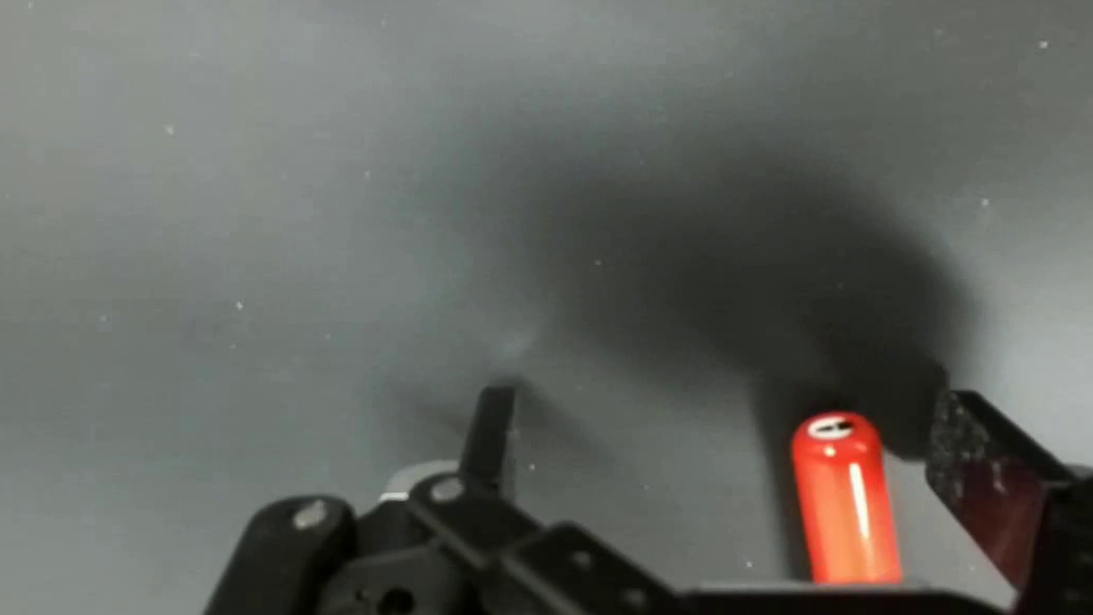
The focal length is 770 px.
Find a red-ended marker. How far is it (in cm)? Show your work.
Location: (835, 442)
Opposite edges: (801, 507), (887, 493)
Size in the image = sqrt((887 - 801)^2 + (507 - 493)^2) = 87 px
Physical size: about 1.8 cm
Depth = focal length * physical size / size in the image = 770 * 1.8 / 87 = 15.9 cm
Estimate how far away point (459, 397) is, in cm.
17.1
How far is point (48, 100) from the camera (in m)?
0.156
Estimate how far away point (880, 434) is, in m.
0.169
